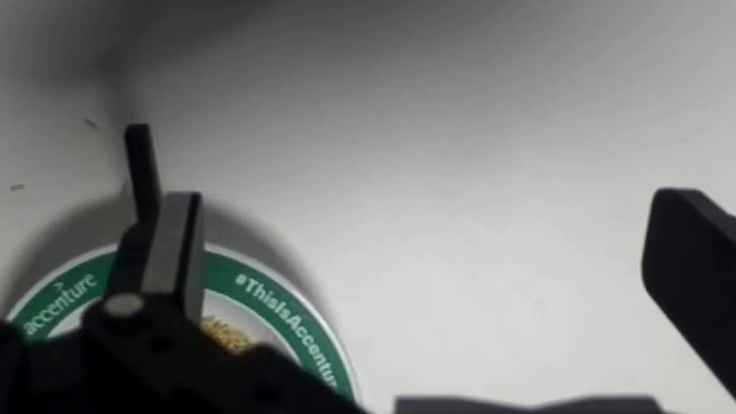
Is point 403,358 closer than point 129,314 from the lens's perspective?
No

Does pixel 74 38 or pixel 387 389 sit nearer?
pixel 74 38

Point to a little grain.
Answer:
(227, 335)

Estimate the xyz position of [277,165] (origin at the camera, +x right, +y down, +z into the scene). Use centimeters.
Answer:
(-4.3, -2.0, 37.8)

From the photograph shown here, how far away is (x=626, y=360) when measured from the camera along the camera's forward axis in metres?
0.410

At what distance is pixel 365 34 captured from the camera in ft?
1.215

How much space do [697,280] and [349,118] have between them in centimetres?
23.9

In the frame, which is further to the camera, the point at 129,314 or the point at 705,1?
the point at 705,1

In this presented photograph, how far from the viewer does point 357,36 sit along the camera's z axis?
0.370 m

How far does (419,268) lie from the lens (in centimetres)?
39.3

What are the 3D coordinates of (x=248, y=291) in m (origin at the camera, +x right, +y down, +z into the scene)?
(-0.050, 0.035, 0.342)

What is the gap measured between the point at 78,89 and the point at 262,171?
0.095m

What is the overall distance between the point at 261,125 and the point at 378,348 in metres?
0.120

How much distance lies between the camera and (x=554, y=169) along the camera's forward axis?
1.278ft

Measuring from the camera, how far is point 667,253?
6.44 inches

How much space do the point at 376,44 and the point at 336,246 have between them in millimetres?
96

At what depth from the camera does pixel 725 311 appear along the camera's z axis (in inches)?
5.75

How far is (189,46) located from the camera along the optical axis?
0.365 meters
